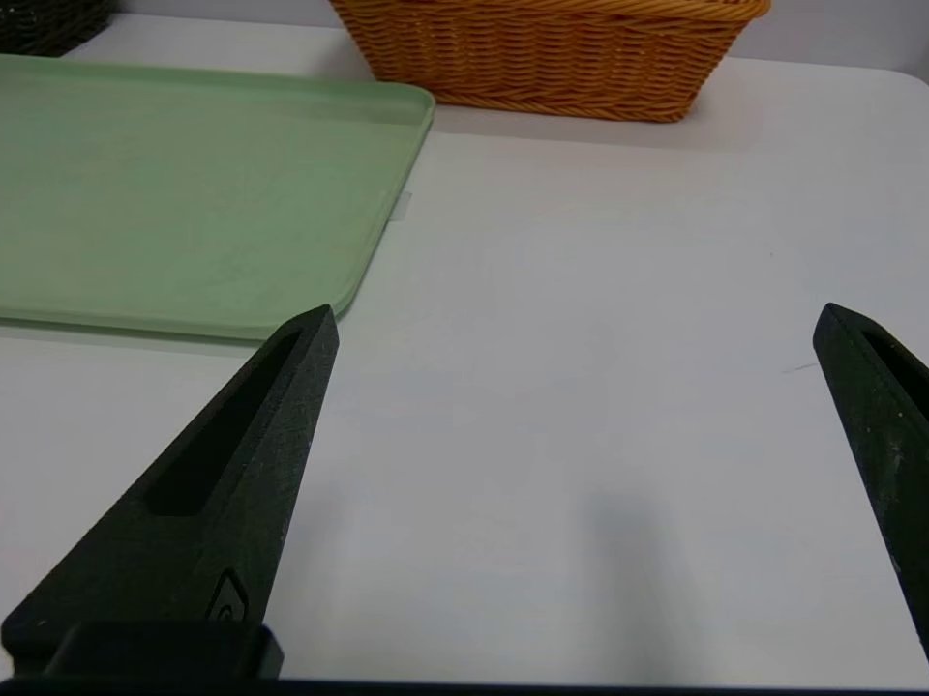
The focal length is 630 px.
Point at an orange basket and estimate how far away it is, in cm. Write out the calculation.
Pixel: (603, 59)
Endpoints: (367, 60), (719, 60)
Apparent size = 719 − 367 = 352 px
Physical size ≈ 23.7 cm
Depth = focal length × physical size / apparent size = 630 × 23.7 / 352 = 42.4 cm
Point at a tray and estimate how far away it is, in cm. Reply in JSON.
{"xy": [147, 199], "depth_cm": 34.0}
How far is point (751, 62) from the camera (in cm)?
56.1
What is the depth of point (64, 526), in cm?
19.9
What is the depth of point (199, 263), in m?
0.300
